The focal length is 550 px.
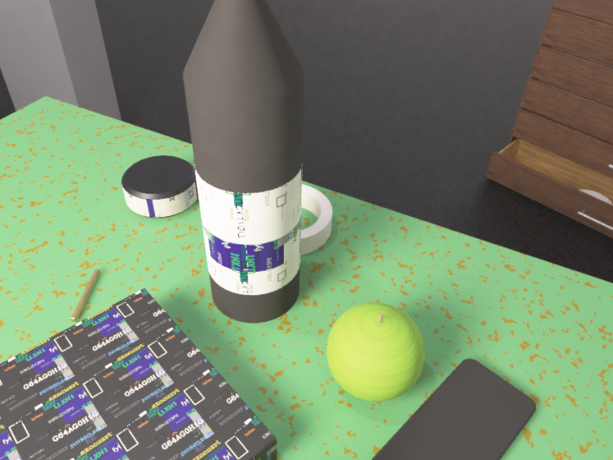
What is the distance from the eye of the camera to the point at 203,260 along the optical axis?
582 millimetres

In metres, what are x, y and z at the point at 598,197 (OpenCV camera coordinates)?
(1.038, -0.115, 1.930)

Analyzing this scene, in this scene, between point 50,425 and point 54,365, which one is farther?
point 54,365

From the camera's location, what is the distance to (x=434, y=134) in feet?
7.468

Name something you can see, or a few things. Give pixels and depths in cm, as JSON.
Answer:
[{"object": "phone", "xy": [458, 426], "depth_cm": 43.6}, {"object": "can", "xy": [160, 186], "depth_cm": 61.9}]

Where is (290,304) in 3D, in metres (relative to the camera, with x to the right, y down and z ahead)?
(-0.015, 0.072, 0.531)

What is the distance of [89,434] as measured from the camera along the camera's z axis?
1.308 feet

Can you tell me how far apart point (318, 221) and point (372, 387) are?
22.3 centimetres

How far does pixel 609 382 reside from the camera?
480 mm

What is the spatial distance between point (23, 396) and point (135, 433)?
0.096 metres

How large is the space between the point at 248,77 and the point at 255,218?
116 mm

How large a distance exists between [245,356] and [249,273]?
78mm

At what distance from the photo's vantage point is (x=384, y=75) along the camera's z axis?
2.675 meters

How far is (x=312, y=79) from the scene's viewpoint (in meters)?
2.627

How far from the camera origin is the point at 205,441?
39.7 centimetres

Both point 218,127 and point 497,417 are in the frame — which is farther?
point 497,417

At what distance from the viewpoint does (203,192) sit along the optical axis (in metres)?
0.438

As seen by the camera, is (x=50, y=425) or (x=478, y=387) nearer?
(x=50, y=425)
